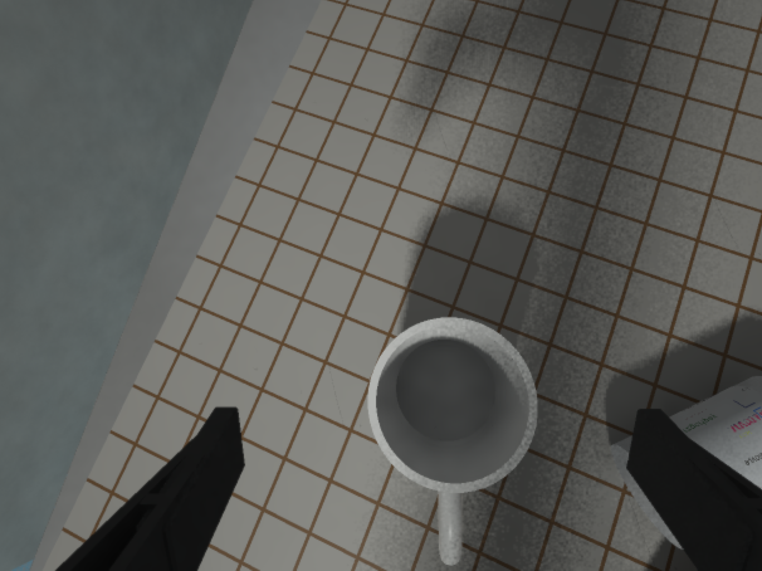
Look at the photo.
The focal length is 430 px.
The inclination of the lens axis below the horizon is 78 degrees.
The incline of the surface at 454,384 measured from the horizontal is 0 degrees.
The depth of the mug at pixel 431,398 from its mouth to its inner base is 8.4 cm.
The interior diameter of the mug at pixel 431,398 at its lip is 6.6 cm.
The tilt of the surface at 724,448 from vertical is 62 degrees.
